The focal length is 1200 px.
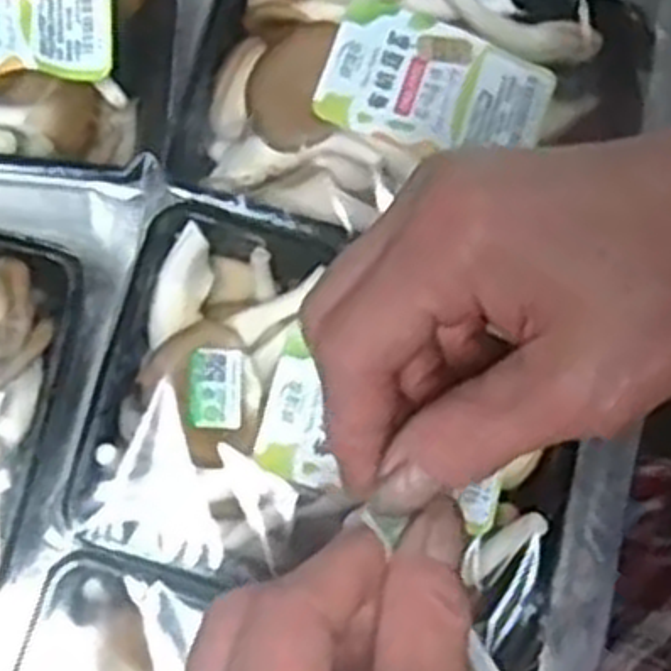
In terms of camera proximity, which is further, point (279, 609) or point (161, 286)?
point (161, 286)

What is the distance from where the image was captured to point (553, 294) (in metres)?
0.264

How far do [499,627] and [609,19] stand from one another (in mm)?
222

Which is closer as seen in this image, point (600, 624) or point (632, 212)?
point (632, 212)

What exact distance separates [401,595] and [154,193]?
0.609 feet

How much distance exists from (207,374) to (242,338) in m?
0.020

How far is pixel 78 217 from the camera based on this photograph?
1.358 ft

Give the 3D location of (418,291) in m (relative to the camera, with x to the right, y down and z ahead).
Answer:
(0.018, -0.010, 0.271)

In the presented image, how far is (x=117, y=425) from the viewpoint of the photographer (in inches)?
16.01

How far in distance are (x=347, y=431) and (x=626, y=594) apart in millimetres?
217

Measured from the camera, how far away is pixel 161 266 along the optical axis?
413 millimetres

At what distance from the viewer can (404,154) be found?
421 mm

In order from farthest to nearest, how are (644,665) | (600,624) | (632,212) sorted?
(600,624) → (644,665) → (632,212)

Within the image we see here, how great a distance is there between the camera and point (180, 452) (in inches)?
15.82

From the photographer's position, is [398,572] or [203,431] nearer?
[398,572]

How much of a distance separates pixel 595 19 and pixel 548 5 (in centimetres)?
1.9

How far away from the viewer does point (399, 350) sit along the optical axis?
0.278 meters

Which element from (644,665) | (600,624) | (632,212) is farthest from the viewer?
(600,624)

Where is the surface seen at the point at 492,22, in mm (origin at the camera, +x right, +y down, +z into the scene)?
(58, -116, 443)

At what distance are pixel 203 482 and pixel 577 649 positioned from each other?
5.50 inches

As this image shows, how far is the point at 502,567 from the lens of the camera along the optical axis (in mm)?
407

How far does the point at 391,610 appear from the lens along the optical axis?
287 millimetres

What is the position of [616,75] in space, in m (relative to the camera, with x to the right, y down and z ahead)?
(0.104, -0.097, 0.450)
